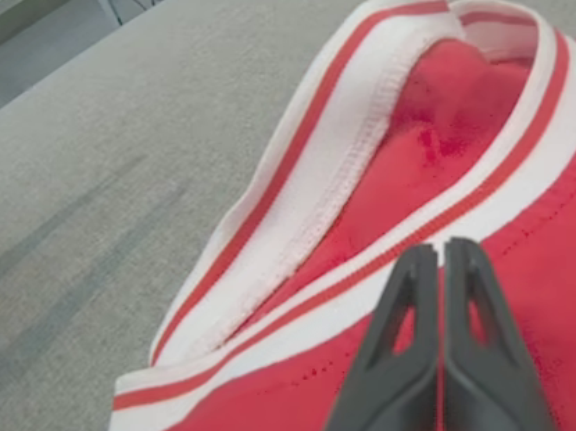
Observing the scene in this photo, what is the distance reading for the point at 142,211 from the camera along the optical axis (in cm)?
29.4

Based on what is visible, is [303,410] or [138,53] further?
[138,53]

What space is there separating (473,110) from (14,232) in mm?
260

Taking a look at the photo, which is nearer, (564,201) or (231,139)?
(564,201)

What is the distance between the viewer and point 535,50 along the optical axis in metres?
0.154

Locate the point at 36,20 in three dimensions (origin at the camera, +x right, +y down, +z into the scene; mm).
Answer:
(-763, -611, 2296)

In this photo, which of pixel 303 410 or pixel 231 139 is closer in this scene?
pixel 303 410

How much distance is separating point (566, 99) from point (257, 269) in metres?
0.078

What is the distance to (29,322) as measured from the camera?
0.272m

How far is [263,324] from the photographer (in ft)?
0.475

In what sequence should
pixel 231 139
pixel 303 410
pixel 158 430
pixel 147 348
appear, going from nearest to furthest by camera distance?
pixel 303 410 < pixel 158 430 < pixel 147 348 < pixel 231 139

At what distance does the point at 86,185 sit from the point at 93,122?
0.078m

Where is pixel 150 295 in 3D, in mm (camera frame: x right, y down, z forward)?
(-44, 27, 242)

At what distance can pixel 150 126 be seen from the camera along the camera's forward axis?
0.360 metres

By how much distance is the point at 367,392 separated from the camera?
0.077 metres

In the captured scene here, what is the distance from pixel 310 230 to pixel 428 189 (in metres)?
0.029

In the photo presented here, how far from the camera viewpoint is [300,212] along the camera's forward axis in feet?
0.521

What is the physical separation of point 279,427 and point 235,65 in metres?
0.277

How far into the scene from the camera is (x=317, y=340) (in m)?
0.130

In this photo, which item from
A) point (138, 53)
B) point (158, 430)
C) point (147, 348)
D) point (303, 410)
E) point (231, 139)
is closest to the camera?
point (303, 410)

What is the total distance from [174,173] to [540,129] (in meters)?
0.196

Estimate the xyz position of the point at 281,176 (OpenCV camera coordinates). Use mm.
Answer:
(-1, -9, 164)

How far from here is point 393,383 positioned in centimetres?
7.7
